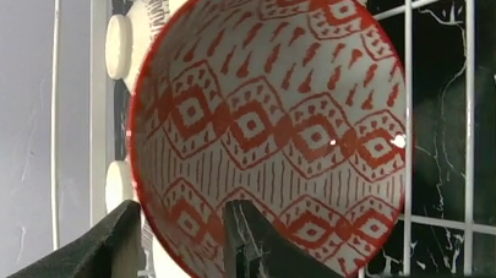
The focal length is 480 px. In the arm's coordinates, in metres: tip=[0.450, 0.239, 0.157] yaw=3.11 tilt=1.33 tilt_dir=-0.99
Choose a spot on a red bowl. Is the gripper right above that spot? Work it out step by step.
Red bowl: pixel (270, 96)
Where the gripper would land: (482, 199)
Gap right in the image ~ -0.039 m
Gap up in the image ~ 0.045 m
Image right, in the arm's axes = (cos(yaw), sin(yaw)) = (cos(3.11), sin(3.11)) = (-1.000, 0.032)
Image up, in the arm's axes = (-sin(yaw), cos(yaw)) = (-0.032, -1.000)
Move = gap right * image right + gap up * image up = -0.039 * (-1.000, 0.032) + 0.045 * (-0.032, -1.000) = (0.038, -0.046) m
New position = tip + move = (0.450, 0.239) + (0.038, -0.046) = (0.488, 0.193) m
Distance to move = sqrt(0.038**2 + (-0.046)**2) = 0.060 m
Lined up (within 0.02 m)? 0.060 >= 0.02, so no
